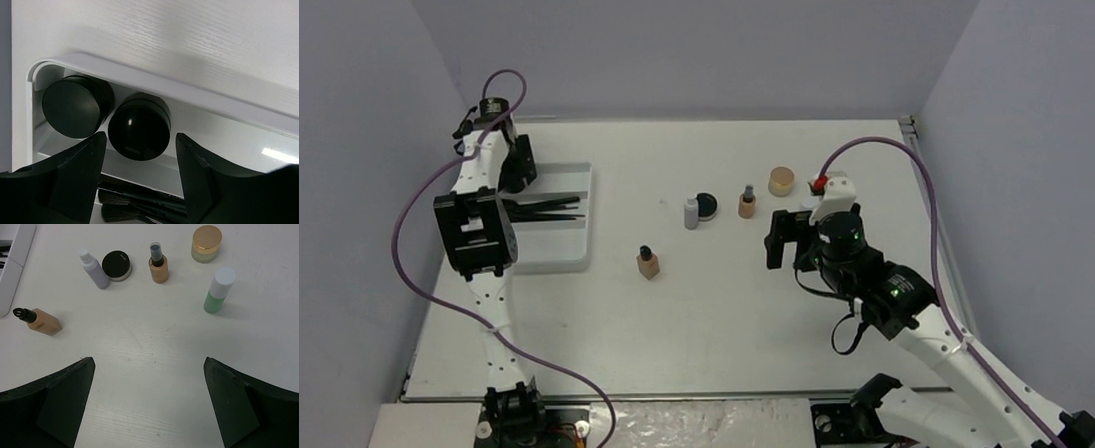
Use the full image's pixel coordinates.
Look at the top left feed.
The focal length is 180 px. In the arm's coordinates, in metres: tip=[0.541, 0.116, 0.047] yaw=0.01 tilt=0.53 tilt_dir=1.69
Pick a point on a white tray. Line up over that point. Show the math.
White tray: at (224, 105)
Going straight down, the gripper lands at: (141, 135)
Offset right in the image ~ 0.061 m
Offset up in the image ~ 0.028 m
Image right, in the arm's axes = (cos(yaw), sin(yaw)) = (cos(0.01), sin(0.01)) = (1.000, 0.010)
Image up, in the arm's axes = (-sin(yaw), cos(yaw)) = (-0.010, 1.000)
Move = offset right * image right + offset up * image up = 0.061 * (1.000, 0.010) + 0.028 * (-0.010, 1.000) = (0.061, 0.029) m
New position = tip + move = (0.541, 0.116) + (0.061, 0.029) = (0.602, 0.145) m
Distance to move = sqrt(0.061**2 + 0.029**2) = 0.068 m
Lined up already (within 0.02 m)? 0.068 >= 0.02, so no
